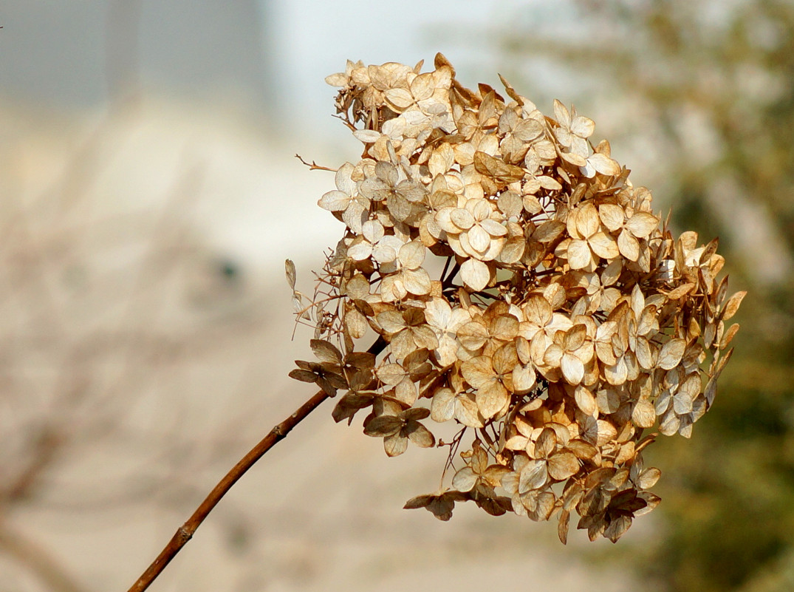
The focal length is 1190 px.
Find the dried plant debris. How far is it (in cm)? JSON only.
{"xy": [510, 300], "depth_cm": 37.5}
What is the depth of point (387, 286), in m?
0.370
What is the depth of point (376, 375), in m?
0.366
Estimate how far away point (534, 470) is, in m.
0.366
